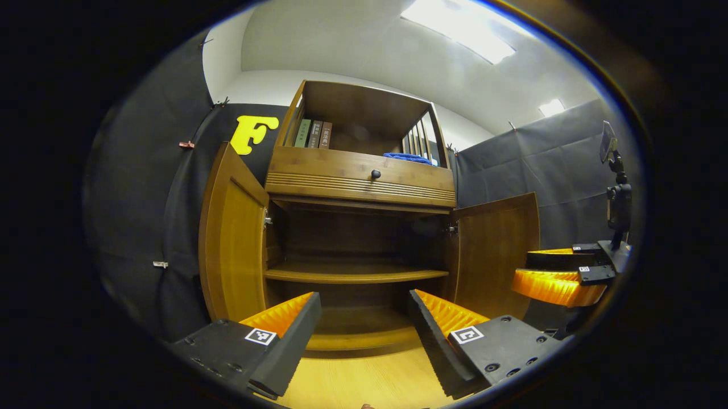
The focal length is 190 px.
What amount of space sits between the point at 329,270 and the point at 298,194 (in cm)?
28.8

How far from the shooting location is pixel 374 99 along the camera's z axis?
0.701 meters

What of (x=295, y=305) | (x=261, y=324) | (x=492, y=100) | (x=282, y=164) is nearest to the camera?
(x=261, y=324)

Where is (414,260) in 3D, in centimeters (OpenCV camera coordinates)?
(22.7, 26.0, 71.5)

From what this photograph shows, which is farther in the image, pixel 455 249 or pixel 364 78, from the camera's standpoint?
pixel 364 78

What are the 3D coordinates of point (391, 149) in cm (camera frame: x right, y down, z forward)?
(17.5, -37.5, 99.2)

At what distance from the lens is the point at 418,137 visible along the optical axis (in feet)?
2.698

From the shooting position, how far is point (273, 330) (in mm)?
76

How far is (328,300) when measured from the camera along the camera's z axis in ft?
2.406

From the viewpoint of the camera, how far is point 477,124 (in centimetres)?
214.2

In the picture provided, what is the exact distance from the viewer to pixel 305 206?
538 millimetres

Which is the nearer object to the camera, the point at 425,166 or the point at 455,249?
the point at 455,249

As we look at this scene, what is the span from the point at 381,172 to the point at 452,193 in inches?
9.85

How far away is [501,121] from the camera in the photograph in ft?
6.142

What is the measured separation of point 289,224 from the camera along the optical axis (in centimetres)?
72.5

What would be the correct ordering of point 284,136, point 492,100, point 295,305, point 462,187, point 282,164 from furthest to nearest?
1. point 492,100
2. point 462,187
3. point 284,136
4. point 282,164
5. point 295,305

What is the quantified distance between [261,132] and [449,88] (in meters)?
2.238

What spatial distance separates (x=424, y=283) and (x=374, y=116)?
89.6cm

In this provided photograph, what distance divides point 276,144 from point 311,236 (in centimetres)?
44.8

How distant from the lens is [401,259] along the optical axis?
0.793 meters

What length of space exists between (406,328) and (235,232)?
0.700 meters

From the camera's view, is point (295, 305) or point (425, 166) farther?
point (425, 166)

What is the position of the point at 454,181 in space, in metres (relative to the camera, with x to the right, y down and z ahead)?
(0.754, -0.228, 1.320)
